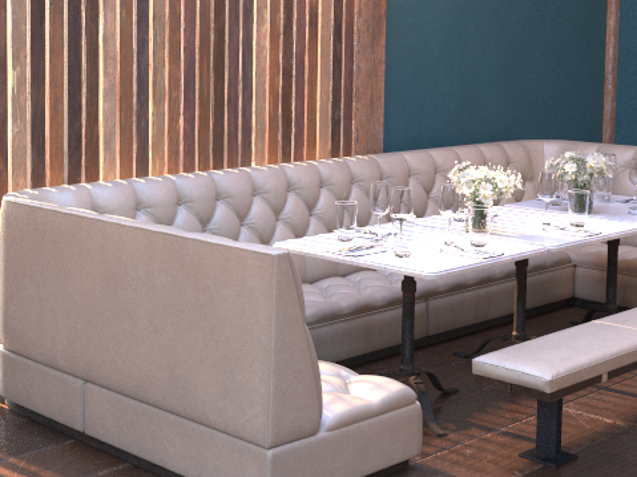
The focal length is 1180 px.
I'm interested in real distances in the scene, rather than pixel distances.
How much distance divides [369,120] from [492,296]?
3.85 ft

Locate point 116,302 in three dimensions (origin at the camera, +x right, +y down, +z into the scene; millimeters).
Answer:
(-707, 224, 4106)

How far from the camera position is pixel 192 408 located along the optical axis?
153 inches

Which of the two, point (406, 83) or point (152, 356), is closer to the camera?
point (152, 356)

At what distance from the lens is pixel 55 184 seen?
503cm

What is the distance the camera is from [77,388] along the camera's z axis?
4311mm

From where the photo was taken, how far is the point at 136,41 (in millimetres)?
5259

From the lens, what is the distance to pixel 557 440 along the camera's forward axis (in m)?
4.39

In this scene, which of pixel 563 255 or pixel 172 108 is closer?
pixel 172 108

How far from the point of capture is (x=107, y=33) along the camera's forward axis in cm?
513

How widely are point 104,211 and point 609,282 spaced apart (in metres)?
2.61

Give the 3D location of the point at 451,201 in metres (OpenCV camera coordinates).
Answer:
(0.52, -0.15, 4.76)

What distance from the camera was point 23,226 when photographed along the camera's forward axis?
4.46 metres

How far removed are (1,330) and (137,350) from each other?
869 mm

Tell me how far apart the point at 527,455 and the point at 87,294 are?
5.54 ft

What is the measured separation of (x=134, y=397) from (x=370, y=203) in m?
1.30

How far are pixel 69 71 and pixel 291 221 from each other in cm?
138

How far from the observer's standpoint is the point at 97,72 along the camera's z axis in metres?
5.12

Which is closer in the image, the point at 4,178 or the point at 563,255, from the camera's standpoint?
the point at 4,178

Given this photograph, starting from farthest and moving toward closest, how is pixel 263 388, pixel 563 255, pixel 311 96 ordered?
pixel 563 255
pixel 311 96
pixel 263 388

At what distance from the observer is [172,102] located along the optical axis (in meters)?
5.46

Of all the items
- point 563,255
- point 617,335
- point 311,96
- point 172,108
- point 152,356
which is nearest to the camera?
point 152,356

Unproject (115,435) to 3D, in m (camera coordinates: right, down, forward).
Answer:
(-0.72, 0.69, 4.19)
